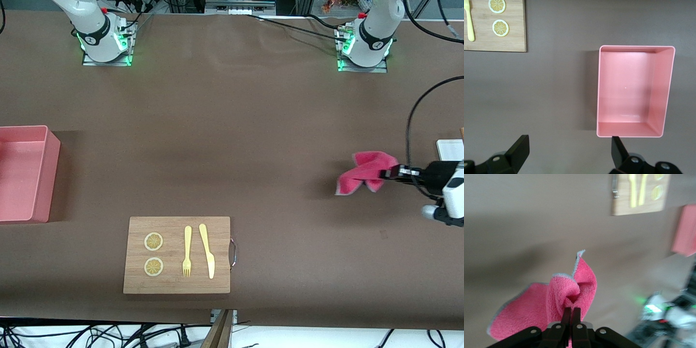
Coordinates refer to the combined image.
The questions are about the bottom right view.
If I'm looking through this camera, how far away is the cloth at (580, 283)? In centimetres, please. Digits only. 18.3
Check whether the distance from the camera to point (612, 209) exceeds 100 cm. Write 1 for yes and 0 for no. 0
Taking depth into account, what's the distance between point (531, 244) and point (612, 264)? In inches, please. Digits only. 15.1
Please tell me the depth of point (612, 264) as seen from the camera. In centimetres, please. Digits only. 65.7
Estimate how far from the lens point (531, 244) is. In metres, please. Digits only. 0.416
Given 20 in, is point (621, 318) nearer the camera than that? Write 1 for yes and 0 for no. 0
